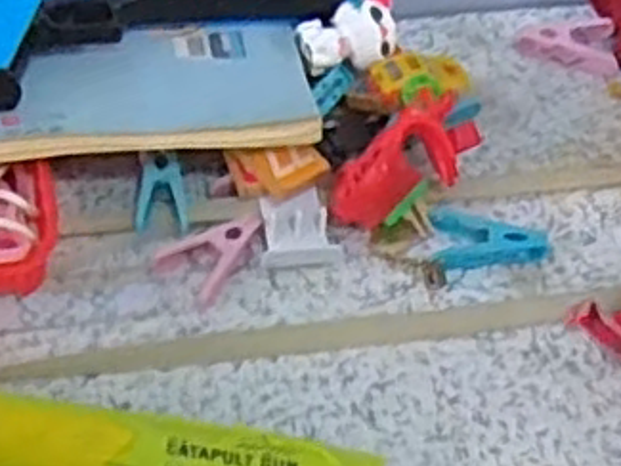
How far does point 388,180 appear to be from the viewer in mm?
513

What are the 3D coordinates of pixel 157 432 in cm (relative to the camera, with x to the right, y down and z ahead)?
(-5.7, 7.5, 40.6)

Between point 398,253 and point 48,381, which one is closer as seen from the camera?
point 48,381

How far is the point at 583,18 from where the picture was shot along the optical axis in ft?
2.055

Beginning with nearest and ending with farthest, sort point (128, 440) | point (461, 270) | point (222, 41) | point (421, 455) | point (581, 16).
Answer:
point (128, 440) < point (421, 455) < point (461, 270) < point (222, 41) < point (581, 16)

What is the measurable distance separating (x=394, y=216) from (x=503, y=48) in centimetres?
14.0

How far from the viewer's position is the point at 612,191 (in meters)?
0.555

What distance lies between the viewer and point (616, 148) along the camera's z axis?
1.886ft

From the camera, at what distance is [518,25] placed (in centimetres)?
62.2

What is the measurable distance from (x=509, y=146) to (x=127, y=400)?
0.239m

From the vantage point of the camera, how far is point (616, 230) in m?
0.538

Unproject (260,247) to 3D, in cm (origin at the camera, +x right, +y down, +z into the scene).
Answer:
(-2.3, 0.7, 51.0)

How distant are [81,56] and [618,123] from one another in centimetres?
27.7

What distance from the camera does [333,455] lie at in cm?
41.5

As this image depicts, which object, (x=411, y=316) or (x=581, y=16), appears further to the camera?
(x=581, y=16)

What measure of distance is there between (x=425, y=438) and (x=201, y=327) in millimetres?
110

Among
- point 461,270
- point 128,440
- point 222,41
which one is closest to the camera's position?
point 128,440

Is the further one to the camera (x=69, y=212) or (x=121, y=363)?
(x=69, y=212)

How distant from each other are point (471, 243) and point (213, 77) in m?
0.150

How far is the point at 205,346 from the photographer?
47.7cm

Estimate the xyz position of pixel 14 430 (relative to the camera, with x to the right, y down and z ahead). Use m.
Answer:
(-0.109, 0.073, 0.395)

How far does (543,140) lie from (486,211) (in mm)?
59

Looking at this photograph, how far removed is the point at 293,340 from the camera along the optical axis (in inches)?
19.04
